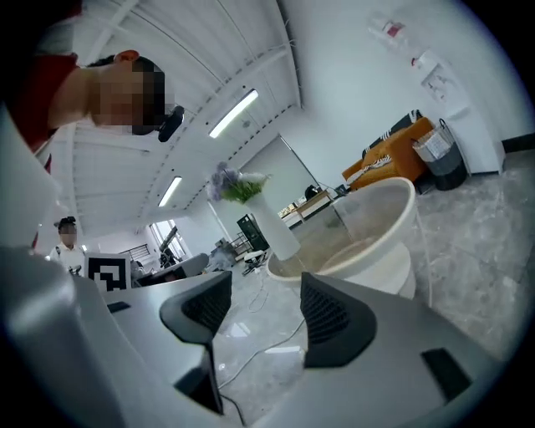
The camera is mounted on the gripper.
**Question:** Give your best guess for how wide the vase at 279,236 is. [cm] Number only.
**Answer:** 7.4

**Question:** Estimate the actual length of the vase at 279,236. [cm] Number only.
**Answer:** 22.2

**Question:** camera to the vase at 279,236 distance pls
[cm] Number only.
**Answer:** 38.9

